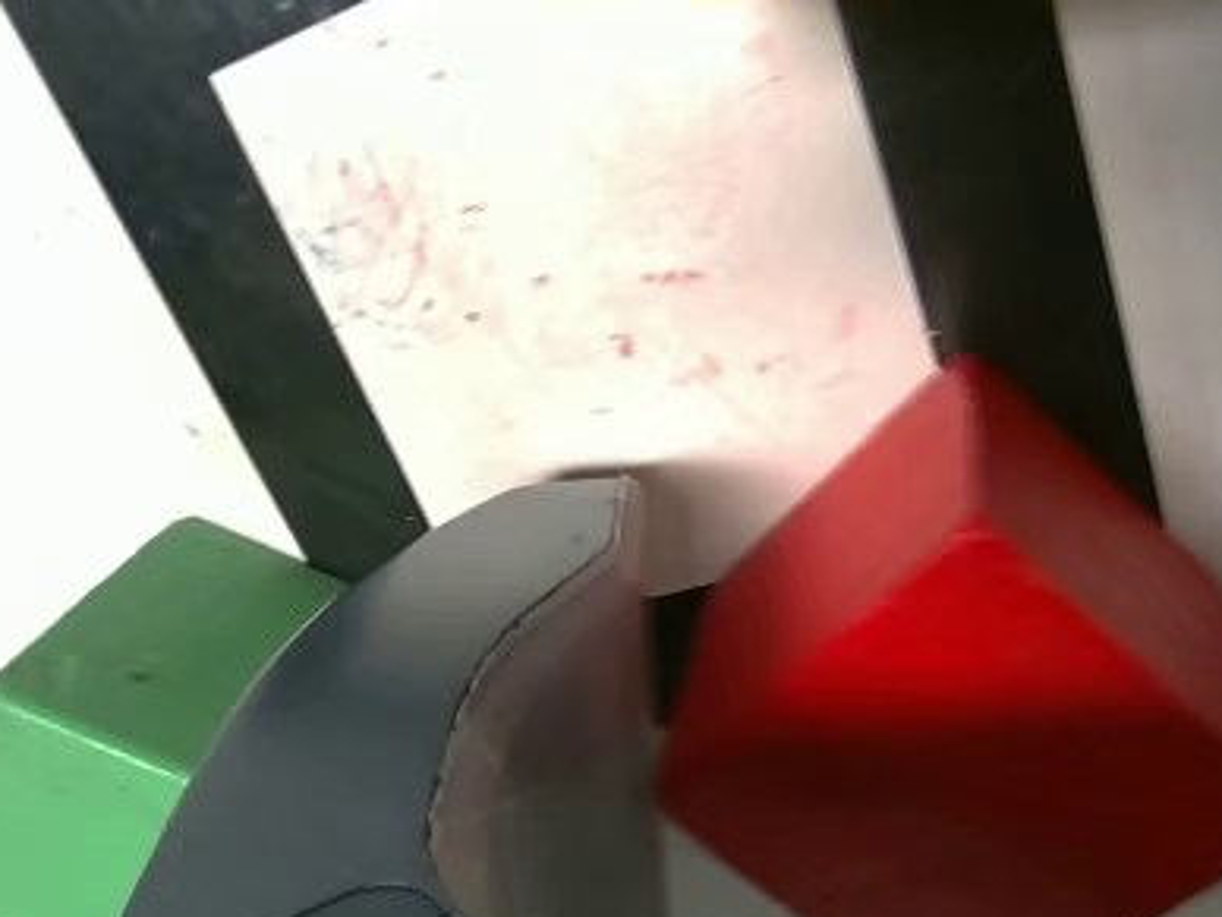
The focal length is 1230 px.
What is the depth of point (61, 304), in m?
0.14
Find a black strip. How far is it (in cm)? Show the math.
Location: (959, 55)
Edges: (912, 267), (1097, 228)
Size in the image = sqrt((1097 - 912)^2 + (267 - 228)^2) = 189 px
Real size ≈ 1.8 cm
Depth = focal length * real size / size in the image = 1230 * 1.8 / 189 = 11.7 cm
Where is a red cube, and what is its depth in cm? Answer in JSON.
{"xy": [971, 732], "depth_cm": 10.6}
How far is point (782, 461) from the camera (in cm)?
13.5
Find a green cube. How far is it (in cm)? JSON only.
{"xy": [96, 729], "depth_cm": 12.3}
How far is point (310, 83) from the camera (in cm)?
12.4
